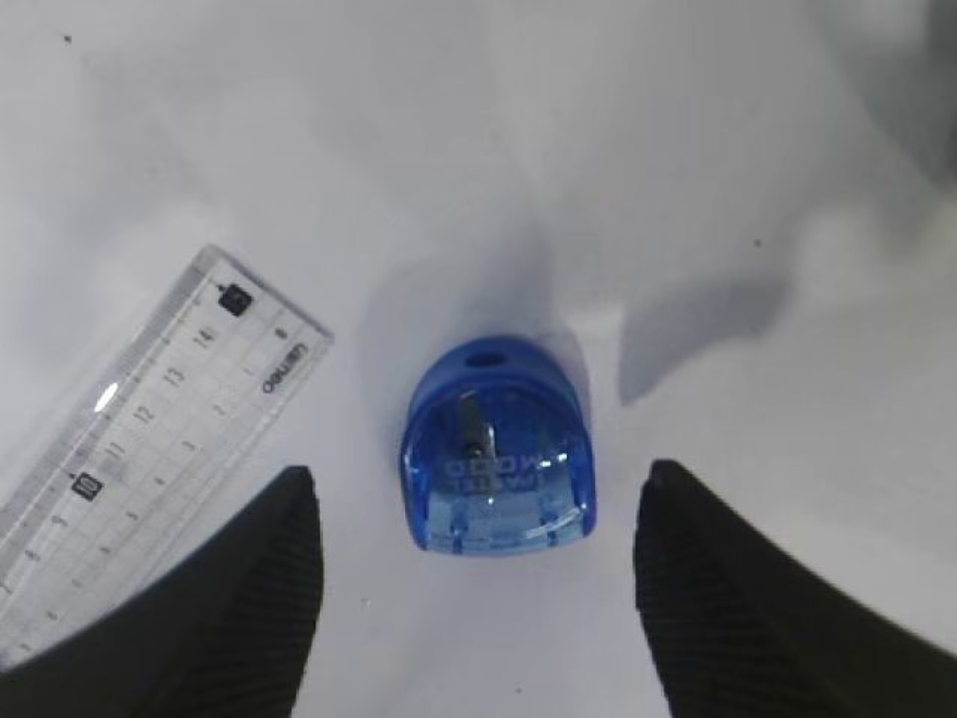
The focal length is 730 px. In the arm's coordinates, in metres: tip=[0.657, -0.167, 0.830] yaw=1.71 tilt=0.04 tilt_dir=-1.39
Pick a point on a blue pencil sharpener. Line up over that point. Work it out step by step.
Blue pencil sharpener: at (497, 464)
Where the gripper would land: (476, 442)
Error right in the image ~ 0.004 m
Error up in the image ~ -0.005 m
Image right, in the arm's axes = (cos(yaw), sin(yaw)) = (cos(1.71), sin(1.71)) = (-0.139, 0.990)
Image up, in the arm's axes = (-sin(yaw), cos(yaw)) = (-0.990, -0.139)
Move = error right * image right + error up * image up = 0.004 * (-0.139, 0.990) + (-0.005) * (-0.990, -0.139) = (0.004, 0.005) m
New position = tip + move = (0.657, -0.167) + (0.004, 0.005) = (0.661, -0.162) m
Distance to move = sqrt(0.004**2 + 0.005**2) = 0.006 m
Lined up already (within 0.02 m)? 0.006 < 0.02, so yes
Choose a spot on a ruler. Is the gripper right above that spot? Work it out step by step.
Ruler: at (181, 407)
Where the gripper would land: (476, 442)
Error right in the image ~ -0.060 m
Error up in the image ~ -0.004 m
Image right, in the arm's axes = (cos(yaw), sin(yaw)) = (cos(1.71), sin(1.71)) = (-0.139, 0.990)
Image up, in the arm's axes = (-sin(yaw), cos(yaw)) = (-0.990, -0.139)
Move = error right * image right + error up * image up = -0.060 * (-0.139, 0.990) + (-0.004) * (-0.990, -0.139) = (0.012, -0.059) m
New position = tip + move = (0.657, -0.167) + (0.012, -0.059) = (0.669, -0.226) m
Distance to move = sqrt(0.012**2 + (-0.059)**2) = 0.060 m
Lined up (within 0.02 m)? 0.060 >= 0.02, so no
